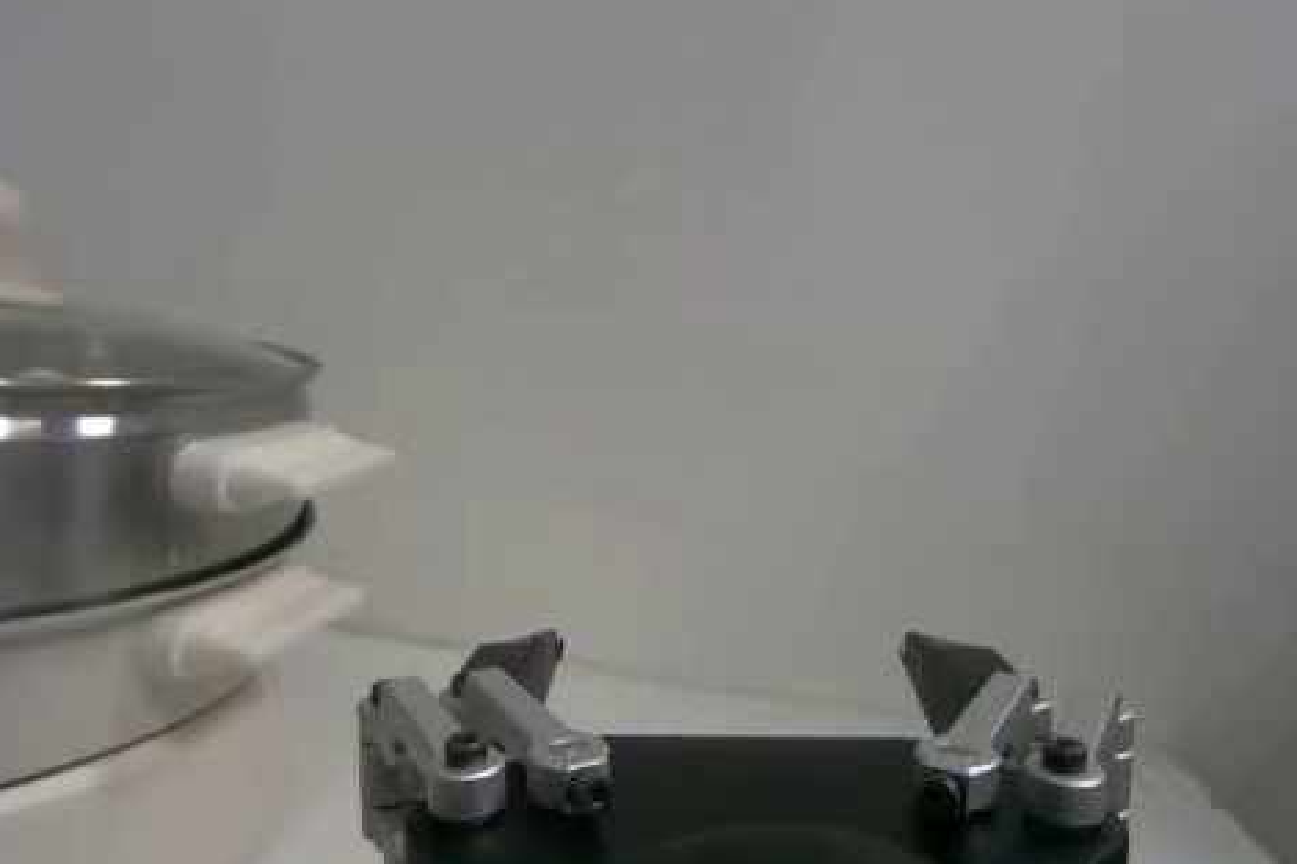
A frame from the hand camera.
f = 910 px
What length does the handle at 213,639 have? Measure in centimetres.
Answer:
8
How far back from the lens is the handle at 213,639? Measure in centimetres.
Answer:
31
